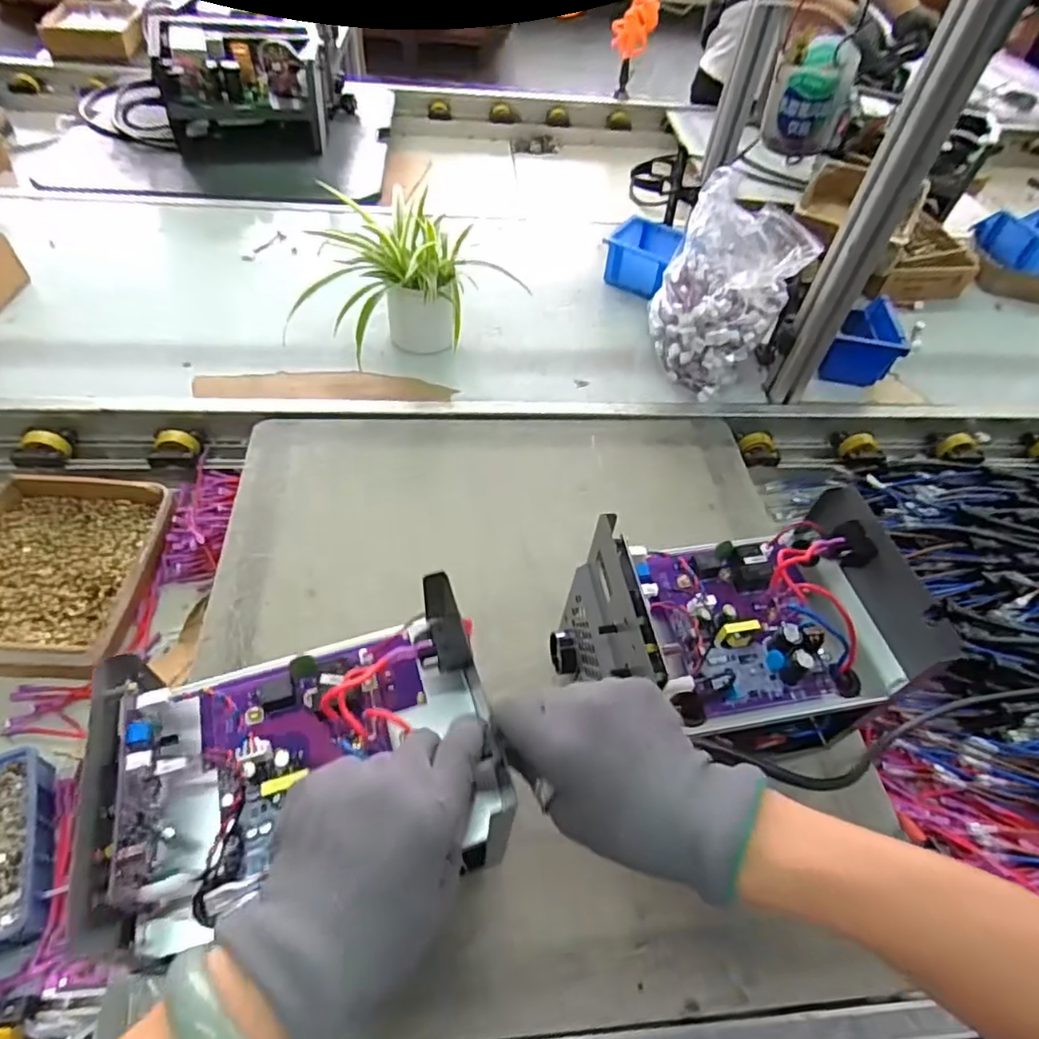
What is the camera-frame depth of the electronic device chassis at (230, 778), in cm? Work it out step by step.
Opposite edges: (66, 906), (514, 786)
True span across the view: about 27.0 cm
Span in pixels = sqrt((514 - 66)^2 + (906 - 786)^2) = 464 px
Focal length: about 610 px
Depth = focal length * true span / span in pixels = 610 * 27.0 / 464 = 35.5 cm
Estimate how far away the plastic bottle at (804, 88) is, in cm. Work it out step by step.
Opposite edges: (828, 33), (793, 156)
True span across the view: about 11.0 cm
Span in pixels = sqrt((828 - 793)^2 + (156 - 33)^2) = 128 px
Depth = focal length * true span / span in pixels = 610 * 11.0 / 128 = 52.4 cm
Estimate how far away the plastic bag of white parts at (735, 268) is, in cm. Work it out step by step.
Opposite edges: (781, 209), (676, 383)
True span across the view: about 26.3 cm
Span in pixels = sqrt((781 - 676)^2 + (383 - 209)^2) = 203 px
Depth = focal length * true span / span in pixels = 610 * 26.3 / 203 = 79.0 cm
